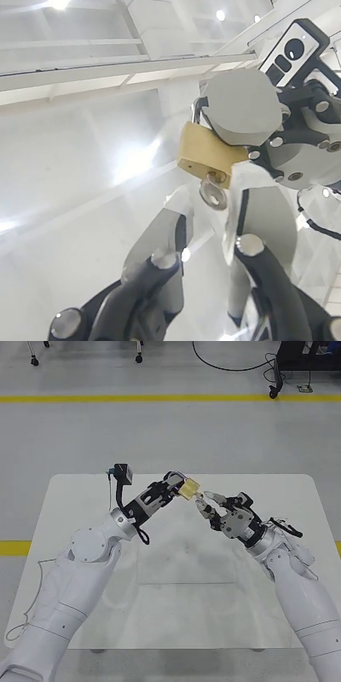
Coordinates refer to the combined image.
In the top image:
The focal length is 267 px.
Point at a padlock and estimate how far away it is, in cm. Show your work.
Pixel: (209, 156)
Opposite edges: (197, 177), (218, 138)
Size in pixels = √((218 − 197)² + (177 − 138)²) = 44 px
Actual size ≈ 2.7 cm
Distance = focal length × actual size ÷ size in pixels = 267 × 2.7 ÷ 44 = 16.4 cm
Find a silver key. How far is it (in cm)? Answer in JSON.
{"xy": [214, 196], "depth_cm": 14.8}
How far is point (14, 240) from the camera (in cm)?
235.5
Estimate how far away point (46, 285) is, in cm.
252.4
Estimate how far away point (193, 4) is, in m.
4.665
